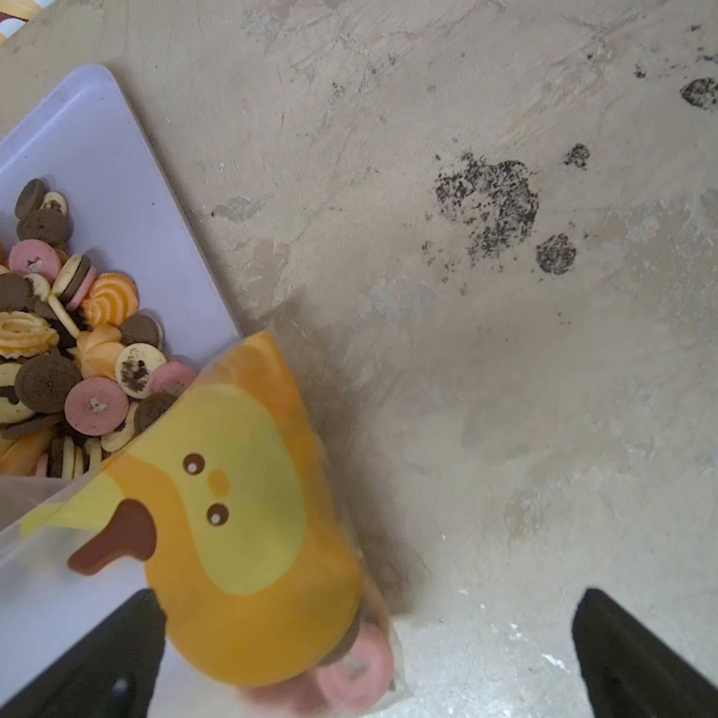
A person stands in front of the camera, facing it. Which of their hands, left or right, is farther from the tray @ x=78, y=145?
Left

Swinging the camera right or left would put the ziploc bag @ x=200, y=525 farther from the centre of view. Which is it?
Right

